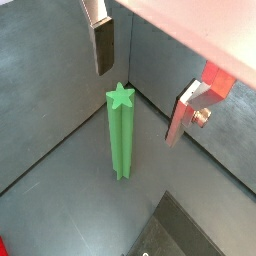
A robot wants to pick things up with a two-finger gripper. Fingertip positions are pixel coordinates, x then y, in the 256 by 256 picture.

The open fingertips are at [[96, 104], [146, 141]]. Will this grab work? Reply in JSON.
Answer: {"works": true}

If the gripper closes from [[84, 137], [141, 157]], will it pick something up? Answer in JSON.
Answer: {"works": false, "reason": "misses"}

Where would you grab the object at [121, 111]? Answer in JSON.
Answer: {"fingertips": [[99, 119], [141, 118]]}

